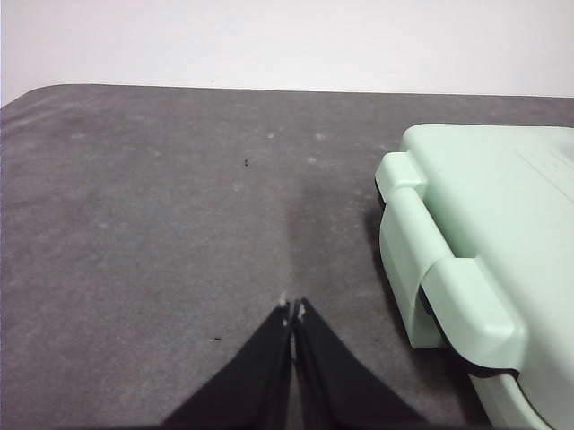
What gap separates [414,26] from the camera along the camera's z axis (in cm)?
64.5

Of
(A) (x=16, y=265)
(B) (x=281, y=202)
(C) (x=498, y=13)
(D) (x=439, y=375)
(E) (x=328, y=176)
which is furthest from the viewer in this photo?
(C) (x=498, y=13)

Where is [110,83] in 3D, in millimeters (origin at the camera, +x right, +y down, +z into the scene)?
(-301, -217, 674)

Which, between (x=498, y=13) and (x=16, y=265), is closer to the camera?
(x=16, y=265)

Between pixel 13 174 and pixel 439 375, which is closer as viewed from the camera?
pixel 439 375

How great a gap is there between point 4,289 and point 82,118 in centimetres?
32.8

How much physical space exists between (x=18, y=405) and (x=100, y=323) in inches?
2.37

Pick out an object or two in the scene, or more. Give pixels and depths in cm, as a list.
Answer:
- griddle (484,243): 20.6 cm

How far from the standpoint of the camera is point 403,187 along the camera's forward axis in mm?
274

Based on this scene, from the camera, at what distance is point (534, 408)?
0.16m

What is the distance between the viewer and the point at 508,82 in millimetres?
703

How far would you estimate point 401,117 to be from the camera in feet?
1.97

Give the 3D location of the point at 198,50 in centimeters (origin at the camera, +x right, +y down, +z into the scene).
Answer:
(-15.0, -26.1, 64.6)

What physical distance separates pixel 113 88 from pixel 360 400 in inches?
27.69

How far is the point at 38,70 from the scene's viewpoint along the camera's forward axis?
64.7cm

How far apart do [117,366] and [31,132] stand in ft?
1.28

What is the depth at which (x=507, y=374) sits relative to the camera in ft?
0.58

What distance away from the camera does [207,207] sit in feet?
1.23
